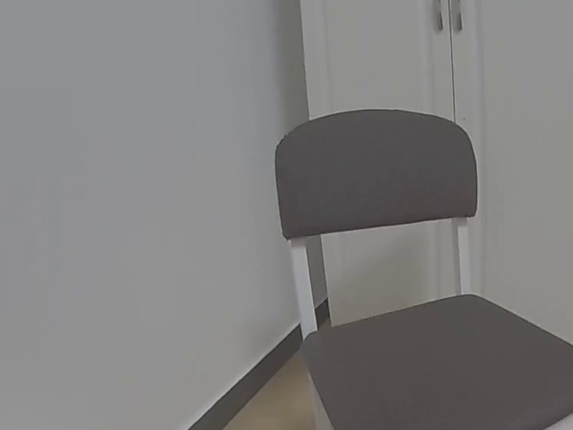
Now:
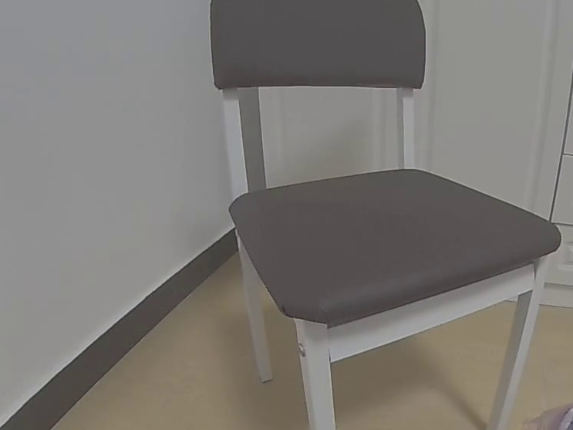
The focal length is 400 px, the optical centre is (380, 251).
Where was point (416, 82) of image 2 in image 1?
[470, 213]
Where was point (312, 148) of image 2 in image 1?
[371, 261]
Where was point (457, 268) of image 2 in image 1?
[514, 428]
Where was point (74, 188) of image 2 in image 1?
[151, 310]
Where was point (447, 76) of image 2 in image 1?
[499, 196]
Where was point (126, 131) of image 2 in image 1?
[197, 252]
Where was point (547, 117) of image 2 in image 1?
out of view
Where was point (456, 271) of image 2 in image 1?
out of view
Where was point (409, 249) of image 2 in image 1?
[470, 408]
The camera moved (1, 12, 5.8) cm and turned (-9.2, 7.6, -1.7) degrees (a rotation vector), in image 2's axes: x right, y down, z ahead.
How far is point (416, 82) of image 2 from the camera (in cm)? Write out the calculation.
Match in image 1: (470, 213)
Lens distortion: too large to triangulate
Depth by eye ≈ 72.7 cm
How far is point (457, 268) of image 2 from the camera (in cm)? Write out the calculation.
Match in image 1: (514, 428)
Lens distortion: too large to triangulate
Depth by eye ≈ 42.1 cm
